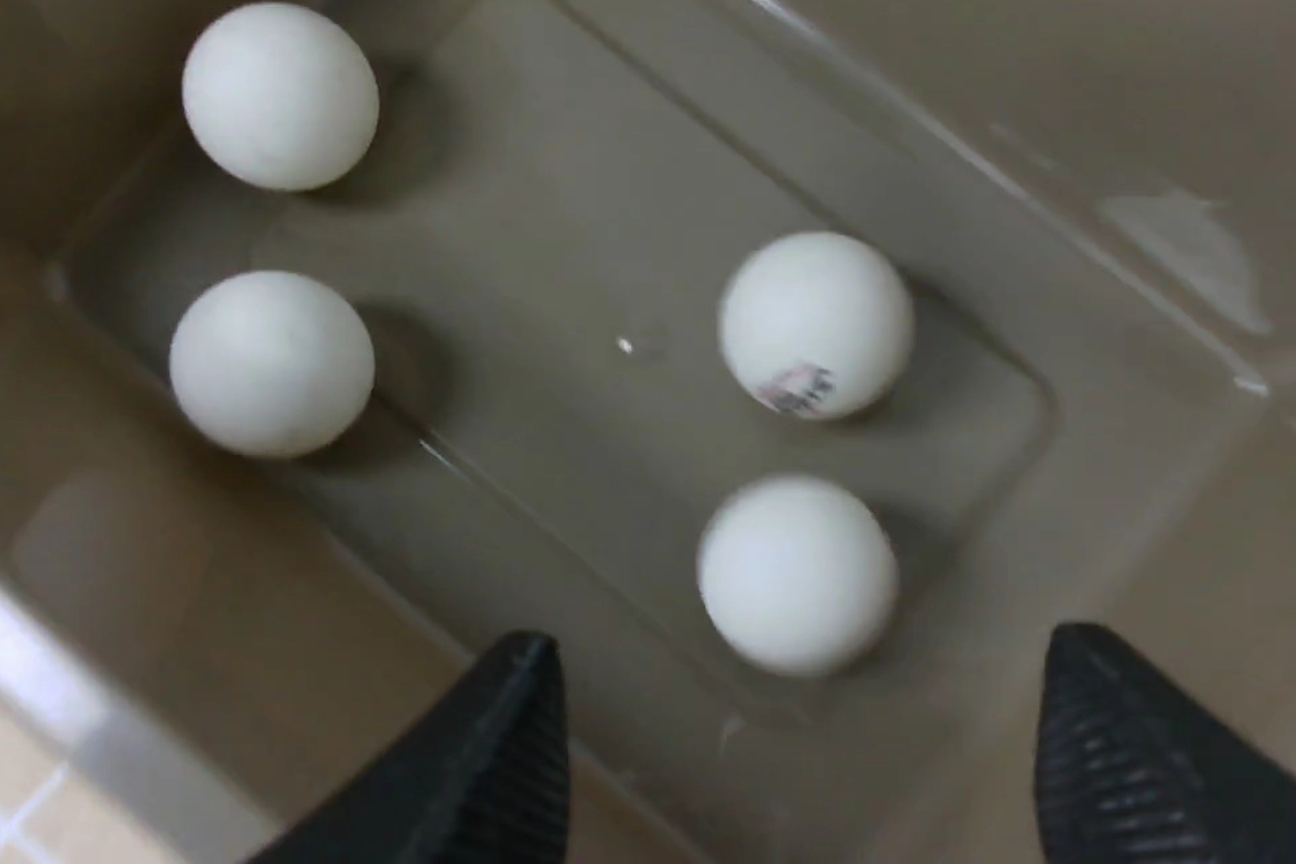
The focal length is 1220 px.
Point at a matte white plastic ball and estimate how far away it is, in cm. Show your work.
Location: (273, 364)
Endpoints: (272, 271), (272, 458)
Apparent size = 458 - 271 = 187 px
Real size ≈ 3.9 cm
Distance from the camera = focal length * real size / apparent size = 1220 * 3.9 / 187 = 25.4 cm
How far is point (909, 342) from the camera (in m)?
0.264
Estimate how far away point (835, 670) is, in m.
0.273
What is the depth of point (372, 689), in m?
0.241
